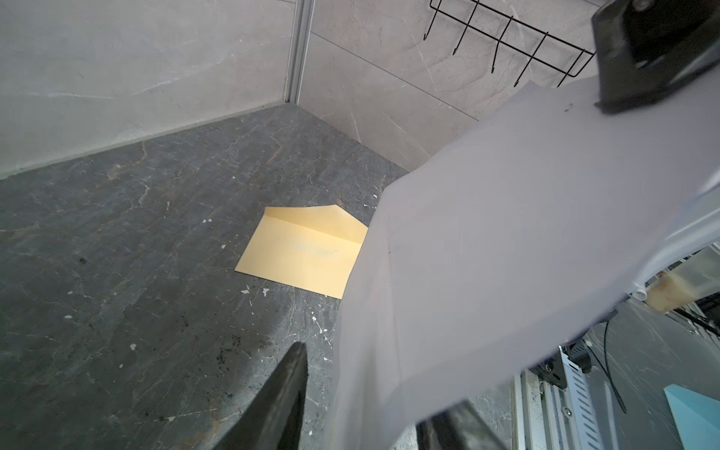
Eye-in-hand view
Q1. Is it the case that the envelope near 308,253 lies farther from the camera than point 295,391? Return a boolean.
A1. true

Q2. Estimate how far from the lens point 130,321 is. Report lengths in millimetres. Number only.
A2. 263

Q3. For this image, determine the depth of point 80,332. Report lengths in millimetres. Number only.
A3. 244

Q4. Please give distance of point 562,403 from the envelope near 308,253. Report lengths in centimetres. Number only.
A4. 42.5

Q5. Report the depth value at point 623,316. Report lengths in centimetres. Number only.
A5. 55.9

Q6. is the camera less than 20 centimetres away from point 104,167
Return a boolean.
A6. false

